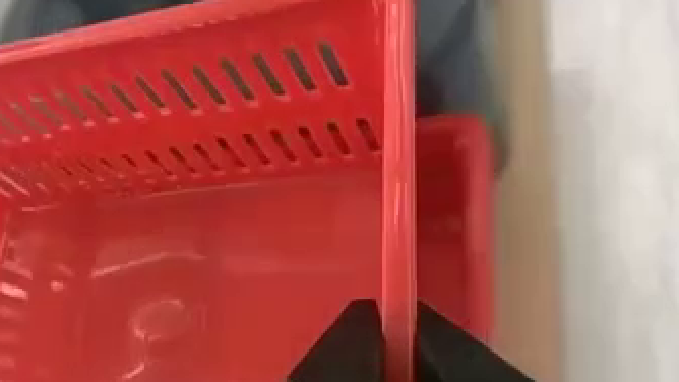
### What's the distance from my viewpoint to the point at [299, 57]?
(1) 3.7 cm
(2) 7.3 cm
(3) 14.5 cm
(4) 1.9 cm
3

### Length of the straight line joining the point at [364, 161] and the point at [322, 309]?
(1) 4.0 cm
(2) 7.6 cm
1

### distance camera the point at [364, 161]
(1) 17.4 cm
(2) 34.4 cm
1

### Tell me how far into the scene the point at [181, 25] sits, measured from the camera.
(1) 6.5 cm
(2) 13.9 cm
2

### Estimate the distance between the camera and the point at [236, 283].
(1) 17.9 cm
(2) 8.3 cm
(3) 26.3 cm
(4) 12.2 cm
1

